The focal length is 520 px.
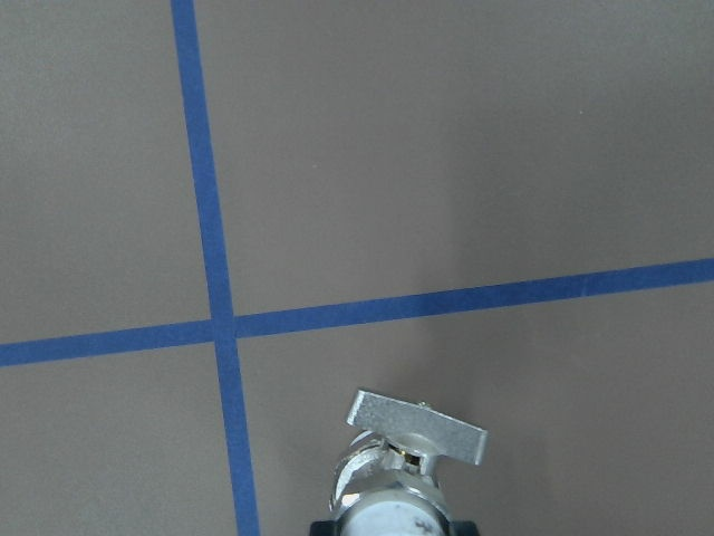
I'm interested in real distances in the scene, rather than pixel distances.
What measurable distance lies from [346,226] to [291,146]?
43 millimetres

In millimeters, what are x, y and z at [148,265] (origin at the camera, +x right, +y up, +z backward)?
(-94, 2, -235)

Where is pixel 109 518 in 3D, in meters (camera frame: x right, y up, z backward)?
(-0.115, -0.115, -0.239)

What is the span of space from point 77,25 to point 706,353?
0.32 meters

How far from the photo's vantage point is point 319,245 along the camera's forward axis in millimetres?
234

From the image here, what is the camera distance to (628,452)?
0.24 metres

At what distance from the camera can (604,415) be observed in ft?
0.77

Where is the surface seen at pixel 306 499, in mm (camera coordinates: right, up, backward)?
(-23, -106, -238)

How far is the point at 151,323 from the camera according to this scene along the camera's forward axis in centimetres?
23.6

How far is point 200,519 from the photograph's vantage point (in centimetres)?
23.9

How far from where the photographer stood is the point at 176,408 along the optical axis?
0.24 meters

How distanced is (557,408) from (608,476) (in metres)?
0.04

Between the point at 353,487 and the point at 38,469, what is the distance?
0.16 metres

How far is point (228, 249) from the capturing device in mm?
235

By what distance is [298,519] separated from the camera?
9.40 inches

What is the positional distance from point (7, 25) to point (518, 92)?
0.23m

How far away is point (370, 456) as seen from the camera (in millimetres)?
194

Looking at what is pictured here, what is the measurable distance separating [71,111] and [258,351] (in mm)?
137
